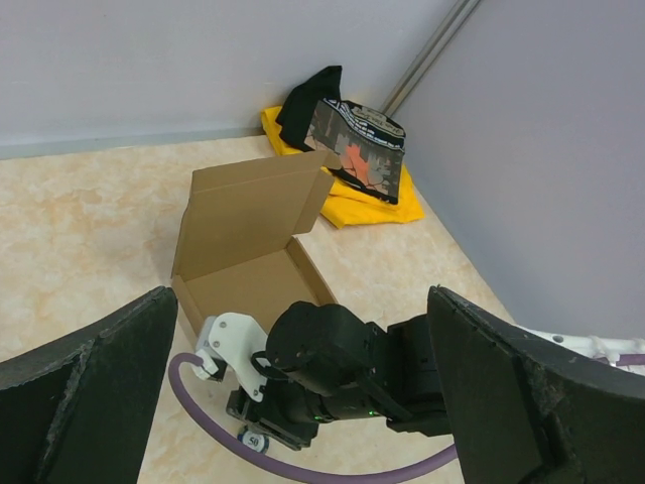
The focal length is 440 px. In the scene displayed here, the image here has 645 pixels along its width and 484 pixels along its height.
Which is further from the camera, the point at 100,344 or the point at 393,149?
the point at 393,149

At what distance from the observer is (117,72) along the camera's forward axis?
57.9 centimetres

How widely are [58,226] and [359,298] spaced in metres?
0.443

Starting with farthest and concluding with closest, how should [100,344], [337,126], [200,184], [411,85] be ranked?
[411,85], [337,126], [200,184], [100,344]

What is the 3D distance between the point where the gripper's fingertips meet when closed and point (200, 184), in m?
0.337

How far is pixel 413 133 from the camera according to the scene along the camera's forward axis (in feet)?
3.314

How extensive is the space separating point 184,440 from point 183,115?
0.502 m

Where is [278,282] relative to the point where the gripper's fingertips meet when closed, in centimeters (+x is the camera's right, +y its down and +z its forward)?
(-5.8, 4.1, 49.8)

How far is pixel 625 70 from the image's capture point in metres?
0.703

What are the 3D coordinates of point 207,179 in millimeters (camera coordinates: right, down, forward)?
(-123, -66, 457)

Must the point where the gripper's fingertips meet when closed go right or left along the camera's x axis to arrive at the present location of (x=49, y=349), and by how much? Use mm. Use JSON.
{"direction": "left", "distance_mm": 50}

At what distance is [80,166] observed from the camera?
1.959 feet

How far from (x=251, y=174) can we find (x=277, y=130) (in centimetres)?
31.4

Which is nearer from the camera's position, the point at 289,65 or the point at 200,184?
the point at 200,184

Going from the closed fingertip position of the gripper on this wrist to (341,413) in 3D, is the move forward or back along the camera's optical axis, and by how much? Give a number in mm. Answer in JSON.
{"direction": "forward", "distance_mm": 212}

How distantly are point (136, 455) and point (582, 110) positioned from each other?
857 mm

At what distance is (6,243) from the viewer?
19.41 inches

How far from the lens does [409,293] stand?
2.507 ft

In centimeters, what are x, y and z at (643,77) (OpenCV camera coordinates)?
(49.3, -25.4, 68.8)

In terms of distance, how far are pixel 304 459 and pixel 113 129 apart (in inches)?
21.50

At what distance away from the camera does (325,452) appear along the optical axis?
1.771 ft

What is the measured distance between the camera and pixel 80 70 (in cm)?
54.7

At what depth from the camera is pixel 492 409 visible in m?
0.101

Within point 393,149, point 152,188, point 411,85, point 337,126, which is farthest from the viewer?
point 411,85

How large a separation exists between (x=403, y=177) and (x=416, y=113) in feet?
0.605

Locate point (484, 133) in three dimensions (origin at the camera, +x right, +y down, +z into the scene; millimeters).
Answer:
(324, -218, 890)

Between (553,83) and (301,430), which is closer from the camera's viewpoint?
(301,430)
